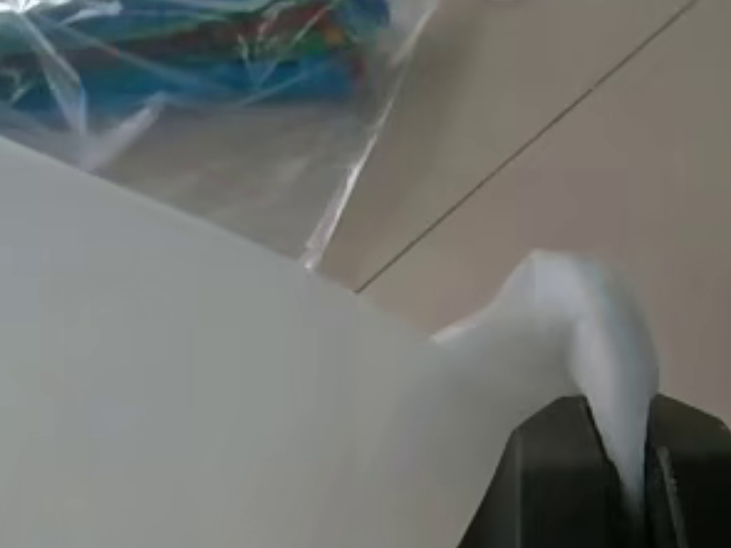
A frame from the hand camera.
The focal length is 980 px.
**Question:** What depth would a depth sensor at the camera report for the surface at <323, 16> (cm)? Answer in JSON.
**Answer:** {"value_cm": 42}

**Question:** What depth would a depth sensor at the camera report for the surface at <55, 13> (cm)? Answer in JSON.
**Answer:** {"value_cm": 40}

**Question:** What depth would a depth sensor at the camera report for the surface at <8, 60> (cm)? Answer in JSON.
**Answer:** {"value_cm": 40}

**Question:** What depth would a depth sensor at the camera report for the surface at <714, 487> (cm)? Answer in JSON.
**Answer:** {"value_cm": 7}

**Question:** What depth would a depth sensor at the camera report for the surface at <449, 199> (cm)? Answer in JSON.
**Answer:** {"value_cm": 36}

